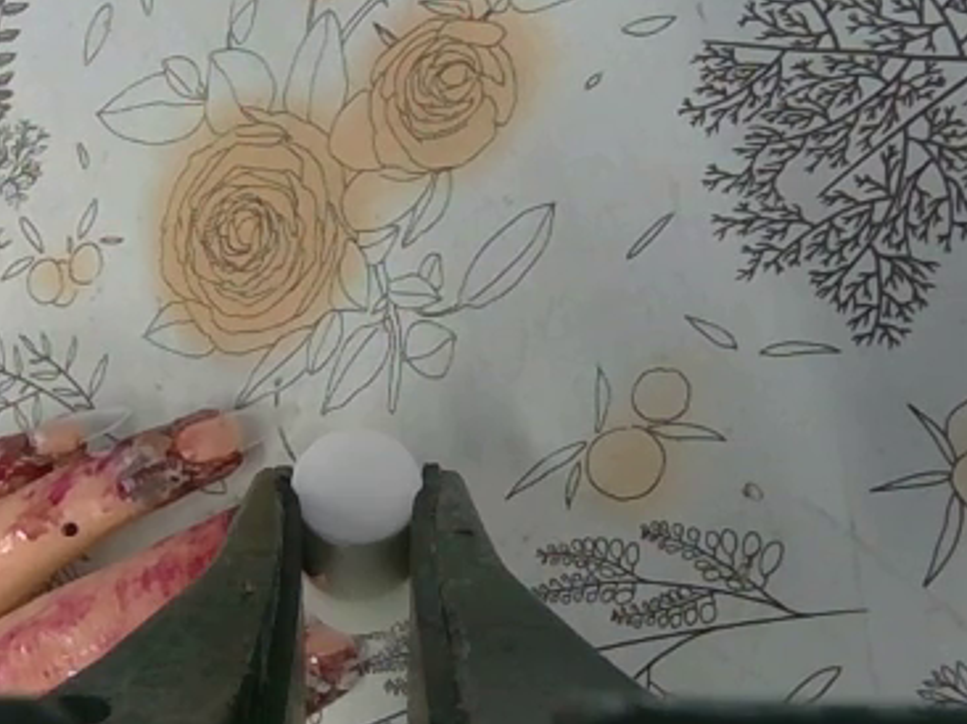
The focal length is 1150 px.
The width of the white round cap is 0.015 meters.
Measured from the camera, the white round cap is 0.136 meters away.
